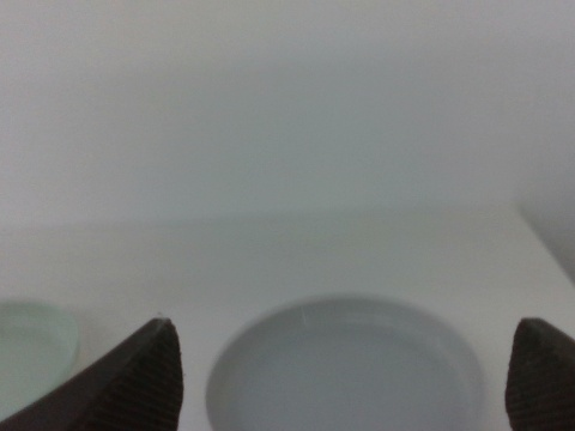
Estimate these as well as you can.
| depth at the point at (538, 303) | 46.1 centimetres |
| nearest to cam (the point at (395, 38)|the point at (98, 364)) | the point at (98, 364) |
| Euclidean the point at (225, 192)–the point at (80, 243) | 17.3 centimetres |
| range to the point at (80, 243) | 63.5 centimetres |
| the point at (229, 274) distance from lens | 54.7 centimetres |
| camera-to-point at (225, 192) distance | 65.4 centimetres |
